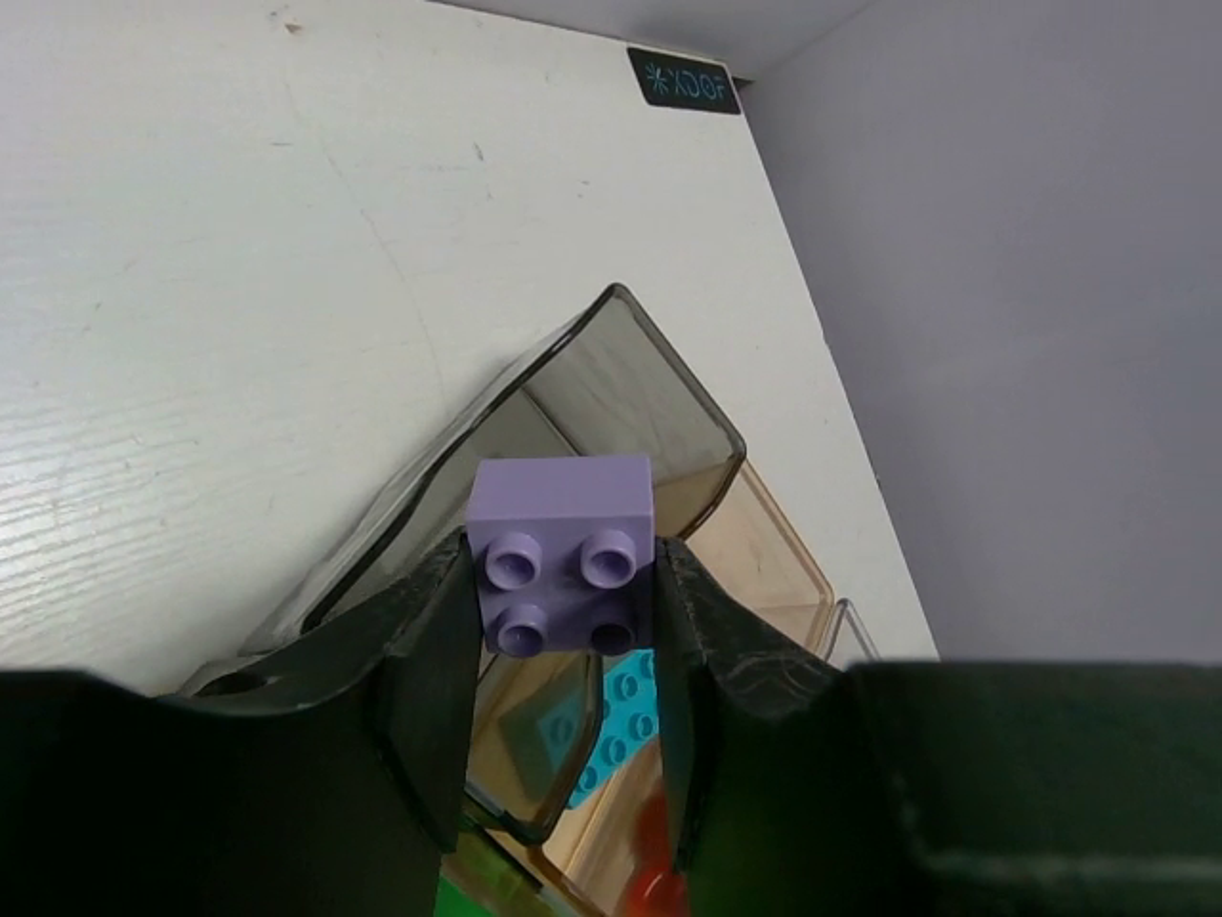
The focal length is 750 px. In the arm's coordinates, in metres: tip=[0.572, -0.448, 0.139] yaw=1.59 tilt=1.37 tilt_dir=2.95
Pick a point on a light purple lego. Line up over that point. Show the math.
Light purple lego: pixel (558, 526)
Where the gripper would land: (316, 621)
Error right in the image ≈ -0.016 m (measured parallel to the ground, though from here the point appears right of the landing spot)
Error up in the image ≈ -0.003 m
Image right, in the arm's axes = (cos(yaw), sin(yaw)) = (cos(1.59), sin(1.59)) = (-0.019, 1.000)
Image up, in the arm's axes = (-sin(yaw), cos(yaw)) = (-1.000, -0.019)
Move = error right × image right + error up × image up = -0.016 × (-0.019, 1.000) + (-0.003) × (-1.000, -0.019) = (0.003, -0.016) m
New position = tip + move = (0.572, -0.448) + (0.003, -0.016) = (0.575, -0.464) m
Length of the move = √(0.003² + (-0.016)²) = 0.016 m
Lined up before the move (within 0.02 m)? 0.016 < 0.02, so yes
